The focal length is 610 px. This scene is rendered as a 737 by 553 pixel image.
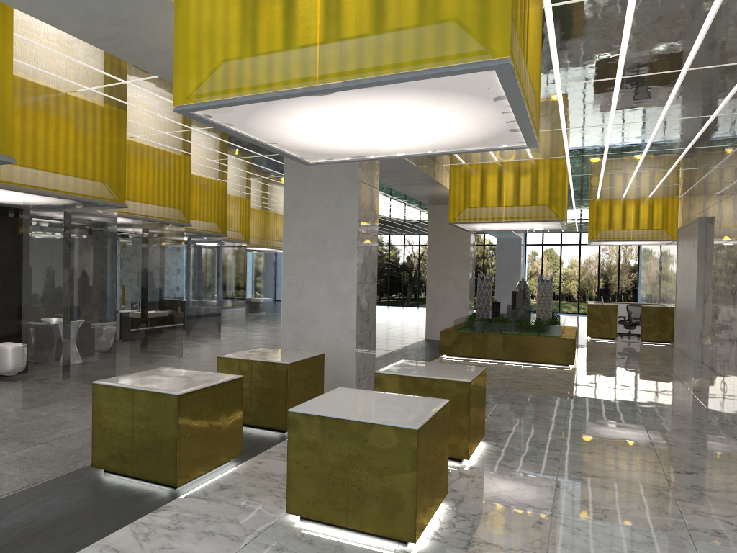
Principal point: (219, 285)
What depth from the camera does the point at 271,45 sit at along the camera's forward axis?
559 cm

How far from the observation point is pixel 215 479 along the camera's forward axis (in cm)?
746

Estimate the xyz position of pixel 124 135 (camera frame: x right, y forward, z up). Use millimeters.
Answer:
(-1987, 13010, 3178)

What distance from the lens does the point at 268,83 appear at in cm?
561

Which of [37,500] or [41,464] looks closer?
[37,500]

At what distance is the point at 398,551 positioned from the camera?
18.4 feet

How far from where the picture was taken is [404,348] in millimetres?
21281

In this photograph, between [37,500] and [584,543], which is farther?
[37,500]

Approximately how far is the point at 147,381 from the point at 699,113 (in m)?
12.4

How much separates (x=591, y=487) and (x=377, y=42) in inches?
235

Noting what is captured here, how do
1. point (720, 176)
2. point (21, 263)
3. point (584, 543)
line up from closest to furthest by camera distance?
point (584, 543) < point (21, 263) < point (720, 176)

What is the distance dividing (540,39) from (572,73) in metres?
3.51

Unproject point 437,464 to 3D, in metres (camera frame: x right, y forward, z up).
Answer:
(2.26, 6.36, -1.85)

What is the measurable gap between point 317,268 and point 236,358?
3.43 meters

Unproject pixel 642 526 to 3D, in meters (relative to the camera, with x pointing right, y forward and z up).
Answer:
(4.33, 6.30, -2.47)

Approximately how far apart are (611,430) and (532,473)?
3.46 meters

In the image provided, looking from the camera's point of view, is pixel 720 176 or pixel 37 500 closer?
pixel 37 500

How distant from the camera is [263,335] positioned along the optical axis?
2473 cm

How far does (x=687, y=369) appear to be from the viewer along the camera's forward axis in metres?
17.6

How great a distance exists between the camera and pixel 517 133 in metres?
6.91

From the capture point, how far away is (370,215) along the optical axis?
41.6ft

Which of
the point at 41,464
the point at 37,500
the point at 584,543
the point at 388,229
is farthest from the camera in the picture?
the point at 388,229

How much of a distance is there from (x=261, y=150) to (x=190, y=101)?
1116 centimetres
